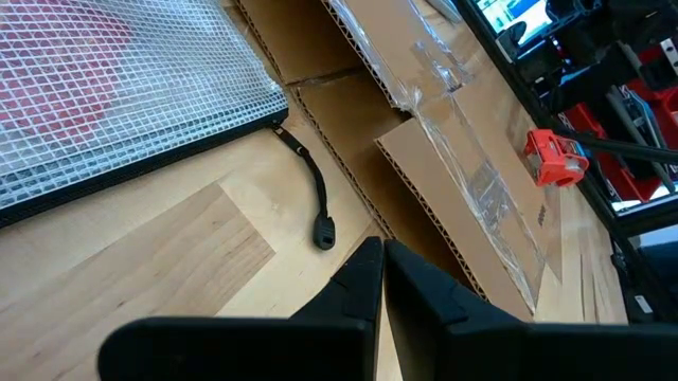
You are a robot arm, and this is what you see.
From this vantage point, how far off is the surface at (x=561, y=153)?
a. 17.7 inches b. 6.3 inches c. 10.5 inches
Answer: a. 17.7 inches
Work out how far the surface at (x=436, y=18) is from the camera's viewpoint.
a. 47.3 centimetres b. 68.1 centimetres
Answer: a. 47.3 centimetres
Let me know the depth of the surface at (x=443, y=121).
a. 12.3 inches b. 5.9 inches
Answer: a. 12.3 inches
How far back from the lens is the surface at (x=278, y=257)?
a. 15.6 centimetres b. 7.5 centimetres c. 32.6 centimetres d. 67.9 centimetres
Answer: a. 15.6 centimetres
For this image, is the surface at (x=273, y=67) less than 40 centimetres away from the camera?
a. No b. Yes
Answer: b. Yes
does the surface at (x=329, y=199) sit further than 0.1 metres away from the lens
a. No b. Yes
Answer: b. Yes
